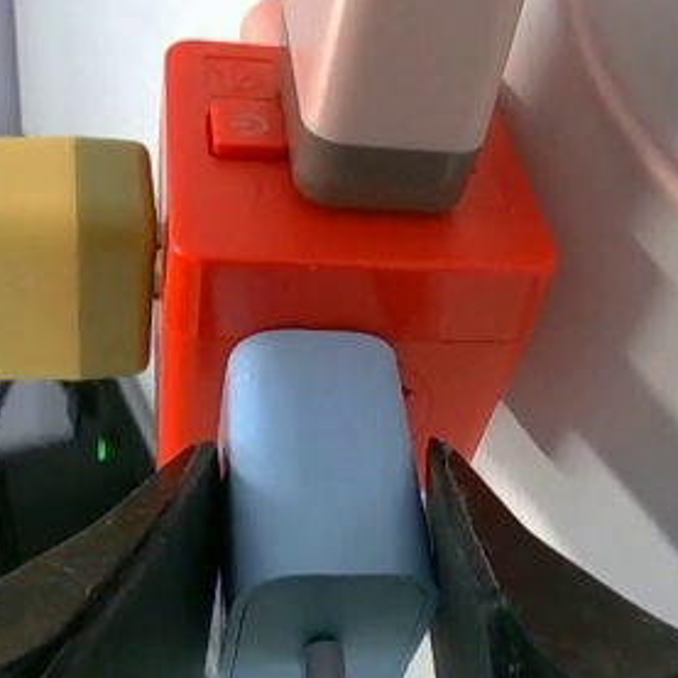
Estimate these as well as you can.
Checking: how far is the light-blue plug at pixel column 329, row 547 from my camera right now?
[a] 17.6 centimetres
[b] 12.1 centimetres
b
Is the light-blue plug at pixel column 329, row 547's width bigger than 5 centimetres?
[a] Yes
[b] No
b
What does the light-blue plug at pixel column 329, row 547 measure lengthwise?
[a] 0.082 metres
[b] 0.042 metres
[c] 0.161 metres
b
